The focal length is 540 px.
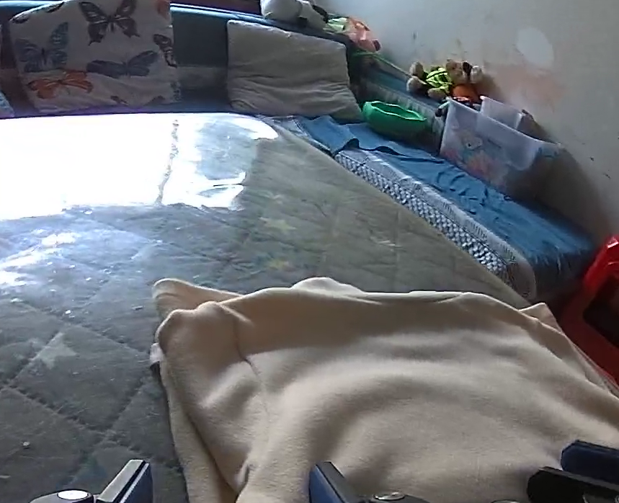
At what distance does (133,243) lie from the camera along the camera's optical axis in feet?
1.10

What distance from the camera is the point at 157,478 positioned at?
0.18 m

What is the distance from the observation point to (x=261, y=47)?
2.17 meters

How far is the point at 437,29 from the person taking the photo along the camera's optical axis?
2.39 m

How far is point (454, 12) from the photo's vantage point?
2.29 meters

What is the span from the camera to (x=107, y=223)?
0.35 meters

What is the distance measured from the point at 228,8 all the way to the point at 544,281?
2.03 metres

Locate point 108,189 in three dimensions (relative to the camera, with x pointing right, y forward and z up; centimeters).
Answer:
(-15.5, 39.9, 5.2)

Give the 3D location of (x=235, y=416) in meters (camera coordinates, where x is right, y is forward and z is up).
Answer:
(-0.026, 0.187, -0.060)

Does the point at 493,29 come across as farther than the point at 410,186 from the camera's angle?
Yes

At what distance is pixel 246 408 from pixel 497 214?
5.383ft

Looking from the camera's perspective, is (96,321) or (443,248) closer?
(96,321)

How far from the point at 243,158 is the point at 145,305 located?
28.4cm

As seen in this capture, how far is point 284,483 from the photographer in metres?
0.15

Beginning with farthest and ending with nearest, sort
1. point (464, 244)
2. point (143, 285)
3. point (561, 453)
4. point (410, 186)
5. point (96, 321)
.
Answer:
point (410, 186) → point (464, 244) → point (143, 285) → point (96, 321) → point (561, 453)

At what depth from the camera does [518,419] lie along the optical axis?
0.774ft

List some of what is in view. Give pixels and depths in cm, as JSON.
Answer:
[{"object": "cream garment", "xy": [387, 385], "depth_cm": 22.6}, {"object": "quilted table", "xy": [11, 298], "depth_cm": 25.0}]

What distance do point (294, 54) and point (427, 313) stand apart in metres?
2.14
